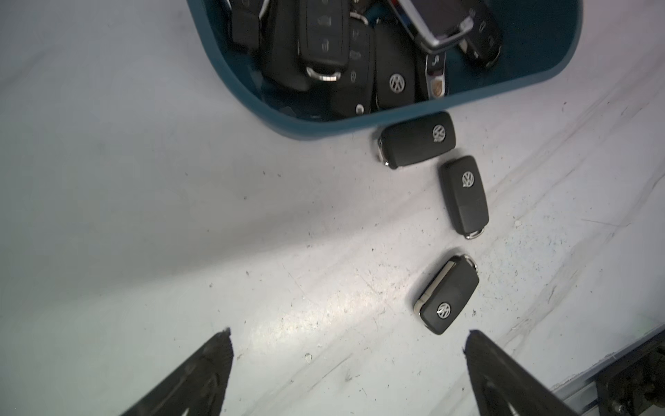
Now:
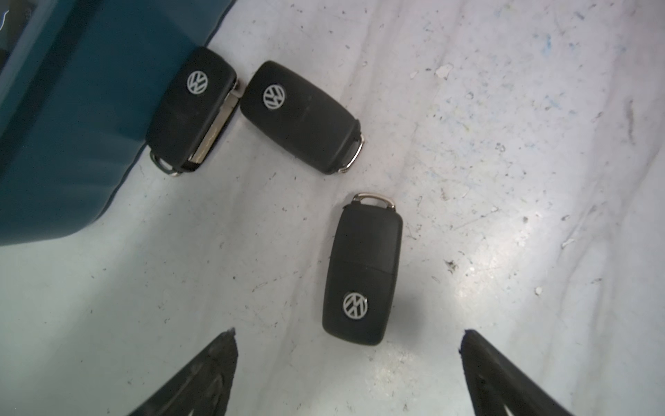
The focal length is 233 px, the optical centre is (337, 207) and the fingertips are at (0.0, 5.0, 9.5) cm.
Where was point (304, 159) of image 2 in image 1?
[449, 214]
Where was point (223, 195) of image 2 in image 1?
[395, 196]
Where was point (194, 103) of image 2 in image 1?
[429, 141]
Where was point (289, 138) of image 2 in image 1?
[452, 198]
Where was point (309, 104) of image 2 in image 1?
[479, 198]
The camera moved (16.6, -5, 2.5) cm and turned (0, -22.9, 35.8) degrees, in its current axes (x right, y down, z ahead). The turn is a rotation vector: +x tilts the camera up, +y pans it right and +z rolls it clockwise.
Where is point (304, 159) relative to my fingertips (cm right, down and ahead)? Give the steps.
In image 1: (449, 214)
Lens distortion: small
With the camera's turn undone = (449, 214) rotated by (0, 22.9, -35.8) degrees = (567, 92)
Parallax in x = 567 - 304 = 263 px
Pixels from centre = 567 - 337 = 230 px
Depth = (focal length * move right - pixels from centre * move ahead) / parallax = (233 * 16.6 - 230 * 2.5) / 263 = (3867.8 - 575) / 263 = 3292.8 / 263 = 12.5 cm
Right of the camera: about -1.8 cm
Down from the camera: about -2.4 cm
Offset = (right, down, depth) - fingertips = (-1.8, -2.4, 12.5) - (0.0, 5.0, 9.5) = (-1.8, -7.4, 3.0) cm
Between the fingers? no
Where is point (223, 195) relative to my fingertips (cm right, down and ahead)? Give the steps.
In image 1: (395, 196)
Lens distortion: small
With the camera's turn undone = (395, 196) rotated by (0, 22.9, -35.8) degrees = (482, 124)
Parallax in x = 482 - 223 = 259 px
Pixels from centre = 482 - 337 = 145 px
Depth = (focal length * move right - pixels from centre * move ahead) / parallax = (233 * 16.6 - 145 * 2.5) / 259 = (3867.8 - 362.5) / 259 = 3505.3 / 259 = 13.5 cm
Right of the camera = (x - centre x) * depth / focal length = (223 - 337) * 13.5 / 233 = -6.6 cm
Down from the camera = (y - centre y) * depth / focal length = (195 - 207) * 13.5 / 233 = -0.7 cm
Offset = (right, down, depth) - fingertips = (-6.6, -0.7, 13.5) - (0.0, 5.0, 9.5) = (-6.6, -5.7, 4.0) cm
Between the fingers? no
